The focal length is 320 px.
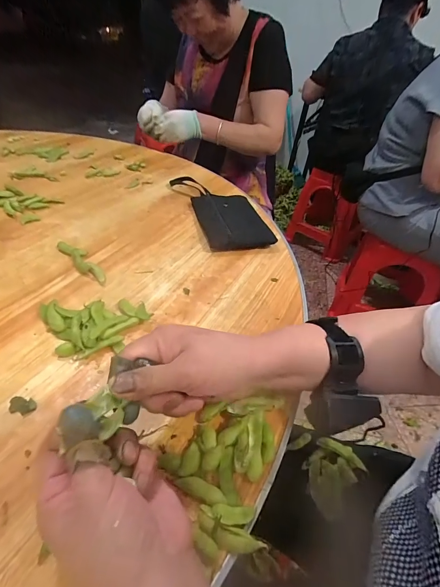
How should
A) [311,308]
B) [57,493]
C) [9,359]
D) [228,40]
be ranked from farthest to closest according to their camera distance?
[311,308]
[228,40]
[9,359]
[57,493]

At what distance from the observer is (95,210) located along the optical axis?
568 mm

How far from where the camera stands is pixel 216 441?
28.0 cm

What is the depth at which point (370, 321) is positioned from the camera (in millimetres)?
340

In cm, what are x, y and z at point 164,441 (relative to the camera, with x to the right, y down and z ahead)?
(-5.0, 13.3, 28.7)

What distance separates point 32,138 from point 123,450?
87.0 cm

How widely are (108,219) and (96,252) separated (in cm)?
8.7

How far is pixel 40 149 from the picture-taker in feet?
2.453

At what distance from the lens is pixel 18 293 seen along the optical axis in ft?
1.329

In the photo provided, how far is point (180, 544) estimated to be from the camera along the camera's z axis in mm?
196

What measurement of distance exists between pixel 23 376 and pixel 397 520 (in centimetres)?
36.8

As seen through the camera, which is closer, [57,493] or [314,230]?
[57,493]

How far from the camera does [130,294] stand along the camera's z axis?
1.376 feet

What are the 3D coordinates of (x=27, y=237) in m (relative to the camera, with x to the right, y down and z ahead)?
(-0.302, -0.088, 0.495)

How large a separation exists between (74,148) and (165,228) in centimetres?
42.9

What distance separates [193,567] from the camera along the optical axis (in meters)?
0.192

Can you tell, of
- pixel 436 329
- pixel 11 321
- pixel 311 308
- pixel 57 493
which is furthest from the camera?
pixel 311 308

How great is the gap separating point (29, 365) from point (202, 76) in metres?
0.923

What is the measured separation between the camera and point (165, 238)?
52.8 cm

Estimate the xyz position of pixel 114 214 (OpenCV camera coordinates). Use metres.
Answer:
(-0.187, -0.141, 0.559)

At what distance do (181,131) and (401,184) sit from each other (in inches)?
28.62

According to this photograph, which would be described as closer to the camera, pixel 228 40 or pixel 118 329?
pixel 118 329

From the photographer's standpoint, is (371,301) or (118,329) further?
(371,301)
